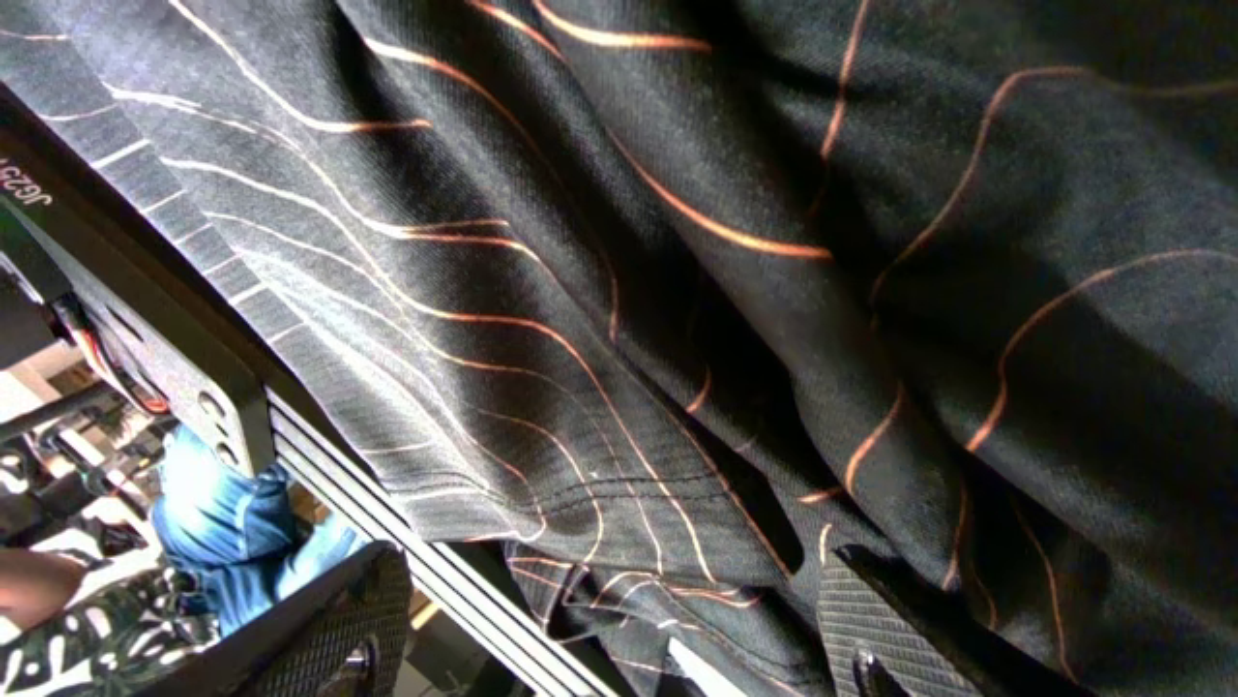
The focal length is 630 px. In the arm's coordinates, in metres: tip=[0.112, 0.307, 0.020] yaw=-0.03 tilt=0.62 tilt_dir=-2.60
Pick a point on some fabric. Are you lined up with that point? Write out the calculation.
Fabric: at (737, 281)
Where the gripper would land if lowered straight down: (640, 532)
Gap right in the picture ≈ 0.009 m
Gap up in the picture ≈ 0.054 m
Picture right, in the arm's axes = (cos(yaw), sin(yaw)) = (cos(-0.03), sin(-0.03)) = (1.000, -0.030)
Picture up, in the arm's axes = (-sin(yaw), cos(yaw)) = (0.030, 1.000)
Move = gap right × picture right + gap up × picture up = 0.009 × (1.000, -0.030) + 0.054 × (0.030, 1.000) = (0.011, 0.054) m
Target = tip + move = (0.112, 0.307) + (0.011, 0.054) = (0.123, 0.361) m
Length of the move = √(0.011² + 0.054²) = 0.055 m
Lined up (within 0.02 m)? 0.055 ≥ 0.02, so no
